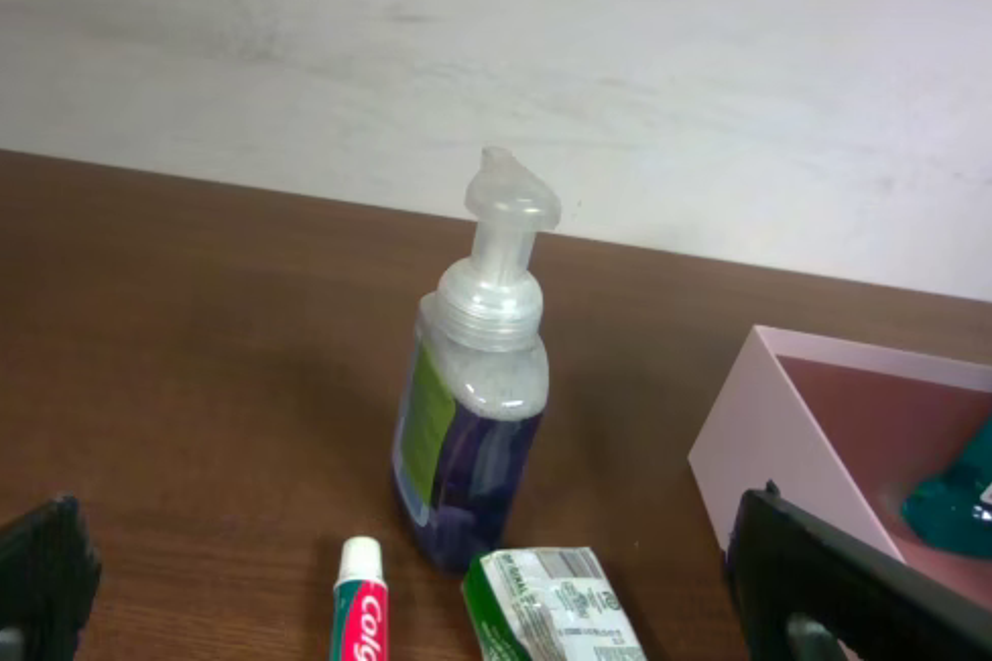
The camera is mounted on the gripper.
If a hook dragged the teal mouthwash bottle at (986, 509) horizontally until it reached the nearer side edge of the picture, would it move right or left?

right

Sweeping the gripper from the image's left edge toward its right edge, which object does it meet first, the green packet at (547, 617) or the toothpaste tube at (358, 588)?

the toothpaste tube

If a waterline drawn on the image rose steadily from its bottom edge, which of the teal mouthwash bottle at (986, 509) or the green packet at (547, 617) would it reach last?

the teal mouthwash bottle

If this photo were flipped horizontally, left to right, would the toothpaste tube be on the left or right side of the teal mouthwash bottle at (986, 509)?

right

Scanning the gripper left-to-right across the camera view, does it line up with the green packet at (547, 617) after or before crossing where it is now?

after

